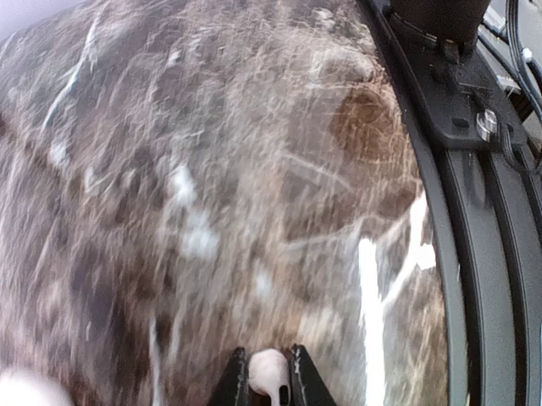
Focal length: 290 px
The z-distance from the camera to point (56,24) is 22.0 centimetres.
From the lens, point (195,268) is about 11.2 centimetres away.
The depth of point (223,258) is 11.3 centimetres.
When point (304,146) and point (144,35) are compared by distance to the camera, the closer is point (304,146).
Of point (428,337) and point (180,72), the more distant from the viewpoint is point (180,72).
A string stretched from point (223,258) to point (195,268) would measure 1.2 centimetres.
